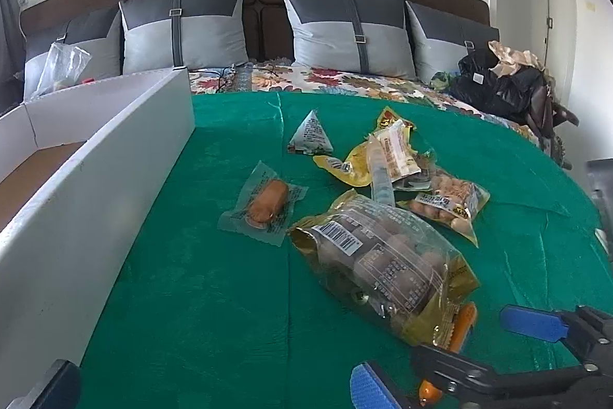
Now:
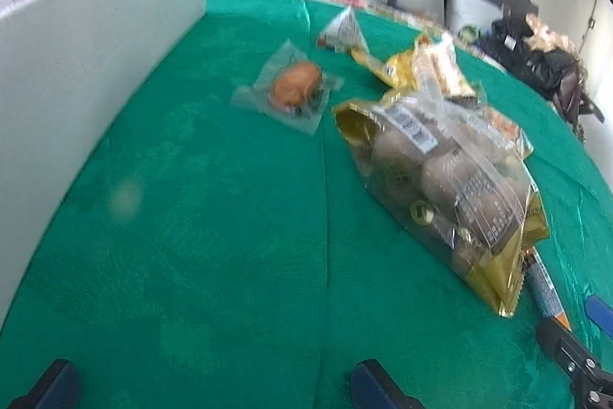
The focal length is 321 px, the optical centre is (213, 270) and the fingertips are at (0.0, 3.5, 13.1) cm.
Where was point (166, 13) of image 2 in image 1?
[162, 145]
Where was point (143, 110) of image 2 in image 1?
[152, 237]
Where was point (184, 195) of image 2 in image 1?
[188, 307]
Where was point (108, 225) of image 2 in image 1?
[136, 330]
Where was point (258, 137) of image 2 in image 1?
[237, 255]
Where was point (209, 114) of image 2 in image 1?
[202, 238]
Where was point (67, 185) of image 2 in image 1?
[104, 301]
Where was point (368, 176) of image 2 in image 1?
[320, 274]
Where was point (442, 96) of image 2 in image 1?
[391, 181]
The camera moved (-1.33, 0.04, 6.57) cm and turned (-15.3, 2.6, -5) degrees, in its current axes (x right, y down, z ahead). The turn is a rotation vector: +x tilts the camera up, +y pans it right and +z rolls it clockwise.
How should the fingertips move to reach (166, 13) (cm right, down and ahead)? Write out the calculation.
In image 1: (162, 145)
Lens distortion: too large to triangulate
Estimated depth ≈ 20.4 cm
Right of the camera ≈ -3.9 cm
Down from the camera ≈ -21.7 cm
From the fingertips = (right, down, depth) - fingertips = (-3.9, -21.7, 20.4) - (0.0, 3.5, 13.1) = (-3.9, -25.2, 7.3) cm
If I closed now, would that point be between the fingertips? no
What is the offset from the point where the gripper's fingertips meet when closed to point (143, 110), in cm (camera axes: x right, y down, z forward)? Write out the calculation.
In image 1: (152, 237)
Lens distortion: too large to triangulate
Estimated depth ≈ 18.5 cm
Right of the camera ≈ -4.5 cm
Down from the camera ≈ -10.3 cm
From the fingertips = (right, down, depth) - fingertips = (-4.5, -10.3, 18.5) - (0.0, 3.5, 13.1) = (-4.5, -13.8, 5.4) cm
If I closed now, would that point be between the fingertips? no
